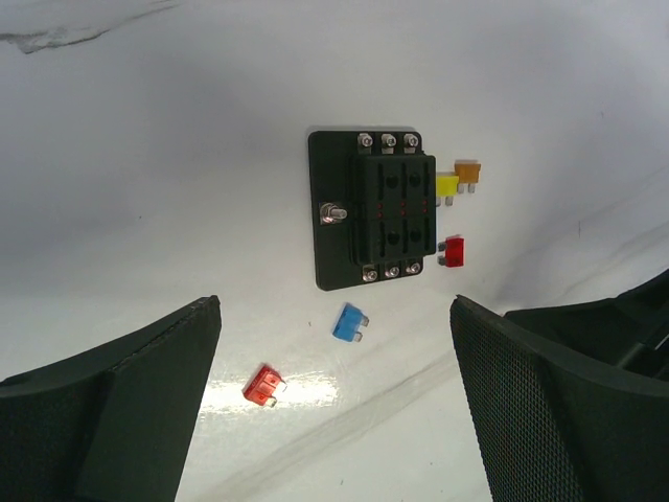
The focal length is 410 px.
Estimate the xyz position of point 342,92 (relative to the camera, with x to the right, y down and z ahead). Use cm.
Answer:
(0.4, -8.6, 21.9)

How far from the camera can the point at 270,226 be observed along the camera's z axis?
211mm

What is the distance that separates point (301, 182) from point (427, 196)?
7.1cm

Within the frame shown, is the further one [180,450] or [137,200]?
[137,200]

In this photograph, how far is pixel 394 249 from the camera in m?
0.22

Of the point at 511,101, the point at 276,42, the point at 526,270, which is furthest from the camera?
the point at 526,270

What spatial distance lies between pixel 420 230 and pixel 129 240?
14.8cm

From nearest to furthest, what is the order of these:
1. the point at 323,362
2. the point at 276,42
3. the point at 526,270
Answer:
the point at 276,42 → the point at 323,362 → the point at 526,270

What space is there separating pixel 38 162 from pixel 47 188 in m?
0.01

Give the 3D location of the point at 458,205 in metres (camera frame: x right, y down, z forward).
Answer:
(0.081, -0.031, 0.266)

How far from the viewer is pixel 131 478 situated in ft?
0.29

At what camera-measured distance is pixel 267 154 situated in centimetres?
20.5

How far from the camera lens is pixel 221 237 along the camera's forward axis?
20.1 centimetres

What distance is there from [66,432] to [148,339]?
0.114 ft

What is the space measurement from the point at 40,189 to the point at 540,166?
304mm

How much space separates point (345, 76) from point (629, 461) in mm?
205

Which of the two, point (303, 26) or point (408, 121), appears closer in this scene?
point (303, 26)

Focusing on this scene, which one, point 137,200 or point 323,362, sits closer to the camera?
point 137,200

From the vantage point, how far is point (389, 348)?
0.26 metres

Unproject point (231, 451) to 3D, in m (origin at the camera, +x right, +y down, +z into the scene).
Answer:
(-0.055, 0.106, 0.218)

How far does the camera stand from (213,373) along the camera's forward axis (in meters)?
0.21

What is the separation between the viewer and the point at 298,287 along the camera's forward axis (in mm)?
223

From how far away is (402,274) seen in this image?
0.806 feet
